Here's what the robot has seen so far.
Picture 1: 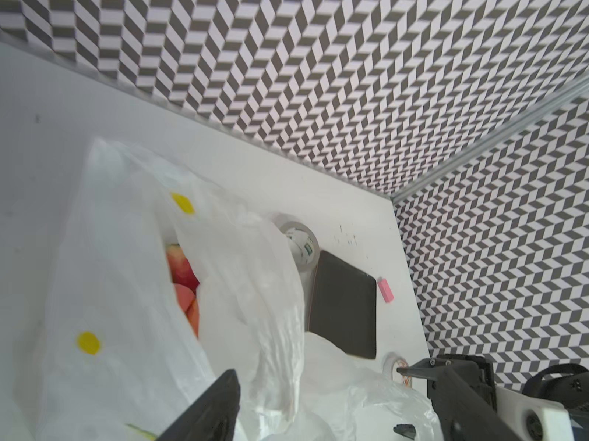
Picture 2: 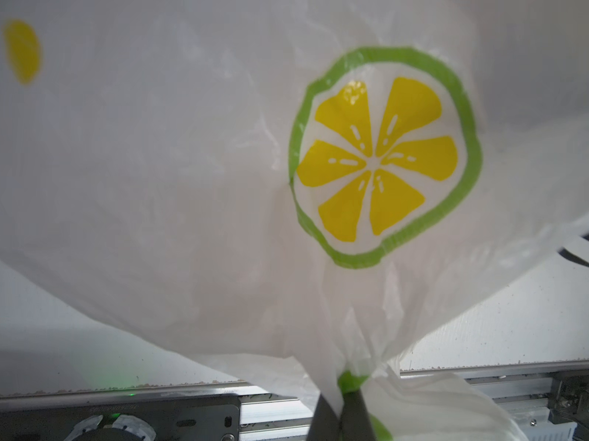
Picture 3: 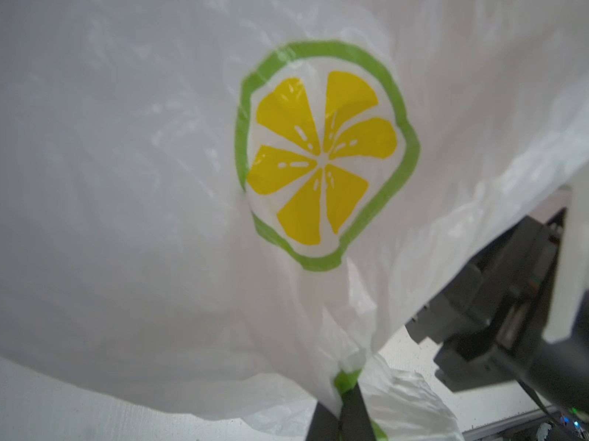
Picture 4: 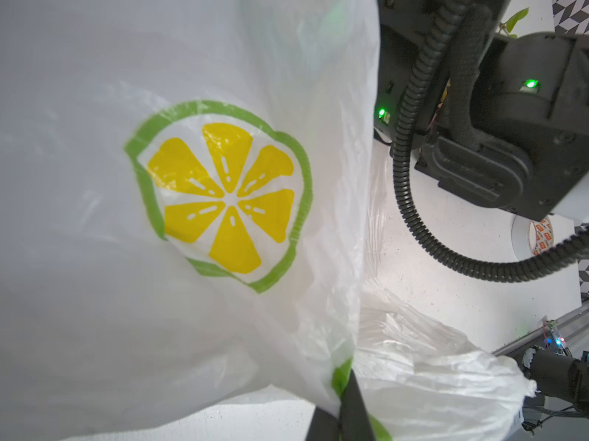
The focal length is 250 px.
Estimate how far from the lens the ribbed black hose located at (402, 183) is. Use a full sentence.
The ribbed black hose located at (402, 183) sits 5.5 in from the camera.

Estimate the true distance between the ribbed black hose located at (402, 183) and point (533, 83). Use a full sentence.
The vector from the ribbed black hose located at (402, 183) to point (533, 83) has a length of 2.8 in.

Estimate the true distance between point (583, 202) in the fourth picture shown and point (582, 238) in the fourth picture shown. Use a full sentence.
The distance separating point (583, 202) in the fourth picture shown and point (582, 238) in the fourth picture shown is roughly 0.9 in.

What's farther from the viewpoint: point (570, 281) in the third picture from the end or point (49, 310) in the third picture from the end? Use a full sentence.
Of the two, point (570, 281) in the third picture from the end and point (49, 310) in the third picture from the end, the farther is point (570, 281) in the third picture from the end.

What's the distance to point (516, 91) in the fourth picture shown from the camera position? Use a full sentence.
The camera is separated from point (516, 91) in the fourth picture shown by 4.2 in.

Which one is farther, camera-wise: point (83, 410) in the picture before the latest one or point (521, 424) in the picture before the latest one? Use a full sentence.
From the camera's viewpoint, the farther of point (83, 410) in the picture before the latest one and point (521, 424) in the picture before the latest one is point (521, 424) in the picture before the latest one.

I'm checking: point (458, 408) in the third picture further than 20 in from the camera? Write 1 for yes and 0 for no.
0

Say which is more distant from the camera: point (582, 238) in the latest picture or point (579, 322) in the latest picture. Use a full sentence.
Between point (582, 238) in the latest picture and point (579, 322) in the latest picture, the one lying at greater depth is point (579, 322) in the latest picture.

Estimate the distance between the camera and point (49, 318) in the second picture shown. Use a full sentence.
Along the camera's viewing axis, point (49, 318) in the second picture shown is 8.5 in out.

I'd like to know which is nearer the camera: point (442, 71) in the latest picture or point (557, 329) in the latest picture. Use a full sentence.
Weighing point (442, 71) in the latest picture against point (557, 329) in the latest picture for camera distance, the nearer is point (442, 71) in the latest picture.

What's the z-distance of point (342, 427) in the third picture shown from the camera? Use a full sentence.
The range from the camera to point (342, 427) in the third picture shown is 2.3 in.

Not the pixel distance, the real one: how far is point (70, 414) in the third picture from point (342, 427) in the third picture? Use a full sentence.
The Euclidean distance from point (70, 414) in the third picture to point (342, 427) in the third picture measures 9.2 in.

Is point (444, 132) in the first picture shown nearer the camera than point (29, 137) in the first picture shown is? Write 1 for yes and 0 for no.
0

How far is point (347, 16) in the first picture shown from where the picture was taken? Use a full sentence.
The z-distance from the camera to point (347, 16) in the first picture shown is 16.7 in.

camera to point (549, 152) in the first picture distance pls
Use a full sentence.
Point (549, 152) in the first picture lies at roughly 22.6 in from the camera.

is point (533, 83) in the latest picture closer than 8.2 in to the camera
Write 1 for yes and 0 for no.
1

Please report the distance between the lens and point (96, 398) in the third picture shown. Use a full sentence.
Point (96, 398) in the third picture shown sits 7.8 in from the camera.

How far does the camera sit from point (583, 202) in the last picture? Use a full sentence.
Judging by eye, point (583, 202) in the last picture is 4.1 in from the camera.

